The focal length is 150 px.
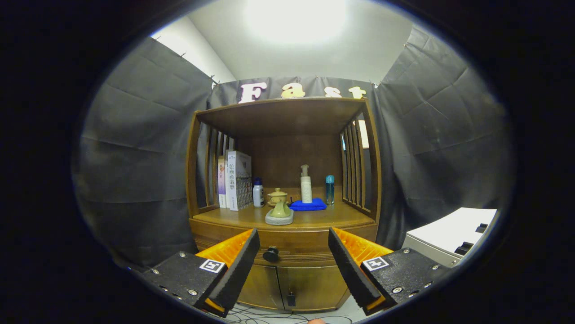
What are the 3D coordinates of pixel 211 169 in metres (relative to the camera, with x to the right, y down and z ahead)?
(-0.308, 0.007, 0.503)

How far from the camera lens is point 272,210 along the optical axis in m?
0.383

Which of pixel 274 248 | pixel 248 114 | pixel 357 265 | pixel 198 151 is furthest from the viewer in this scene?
pixel 198 151

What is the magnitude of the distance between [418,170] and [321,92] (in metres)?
1.234

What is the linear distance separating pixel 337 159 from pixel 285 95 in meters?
1.030

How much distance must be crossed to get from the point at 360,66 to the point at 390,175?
1.830 m

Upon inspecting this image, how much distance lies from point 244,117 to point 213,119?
11.8 cm

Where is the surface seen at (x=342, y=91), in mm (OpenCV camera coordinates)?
(542, -950, 1323)

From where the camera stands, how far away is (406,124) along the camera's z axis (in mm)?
866

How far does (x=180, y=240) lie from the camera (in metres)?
0.684

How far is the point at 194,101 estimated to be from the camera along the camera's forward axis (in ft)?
3.295

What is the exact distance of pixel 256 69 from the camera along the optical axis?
173.5 cm

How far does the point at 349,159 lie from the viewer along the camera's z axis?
1.829ft

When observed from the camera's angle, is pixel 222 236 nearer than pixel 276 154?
Yes

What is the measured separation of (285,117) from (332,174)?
370 millimetres

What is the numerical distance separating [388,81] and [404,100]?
388 millimetres

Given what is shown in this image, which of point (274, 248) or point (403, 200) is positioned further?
point (403, 200)

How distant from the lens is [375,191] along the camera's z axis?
1.057ft

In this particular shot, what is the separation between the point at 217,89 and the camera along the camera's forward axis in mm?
1272

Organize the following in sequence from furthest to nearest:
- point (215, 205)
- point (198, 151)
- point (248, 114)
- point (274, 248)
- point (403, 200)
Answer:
point (198, 151), point (403, 200), point (215, 205), point (248, 114), point (274, 248)

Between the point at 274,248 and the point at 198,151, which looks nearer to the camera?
the point at 274,248

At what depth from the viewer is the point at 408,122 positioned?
0.843m

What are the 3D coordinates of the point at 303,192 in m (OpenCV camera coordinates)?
(0.046, 0.118, 0.599)
